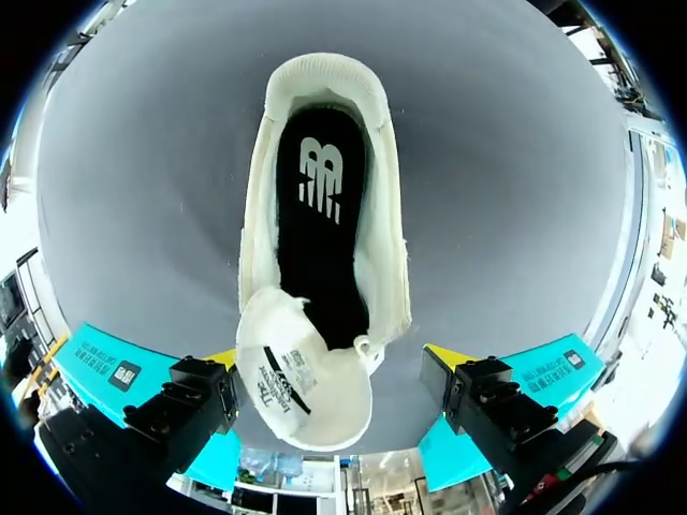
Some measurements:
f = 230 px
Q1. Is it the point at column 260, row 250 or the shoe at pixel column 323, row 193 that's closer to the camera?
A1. Between the point at column 260, row 250 and the shoe at pixel column 323, row 193, the one that comes first in depth is the point at column 260, row 250.

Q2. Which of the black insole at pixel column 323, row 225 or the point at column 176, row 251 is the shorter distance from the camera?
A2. Measured from the camera, the closer of the black insole at pixel column 323, row 225 and the point at column 176, row 251 is the black insole at pixel column 323, row 225.

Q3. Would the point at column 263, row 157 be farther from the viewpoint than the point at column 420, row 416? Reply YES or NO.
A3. NO

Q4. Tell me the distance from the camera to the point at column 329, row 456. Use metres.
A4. Along the camera's viewing axis, the point at column 329, row 456 is 0.385 metres out.

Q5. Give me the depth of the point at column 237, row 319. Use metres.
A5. The point at column 237, row 319 has a depth from the camera of 0.226 metres.

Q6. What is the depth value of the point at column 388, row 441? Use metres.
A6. The point at column 388, row 441 has a depth from the camera of 0.362 metres.

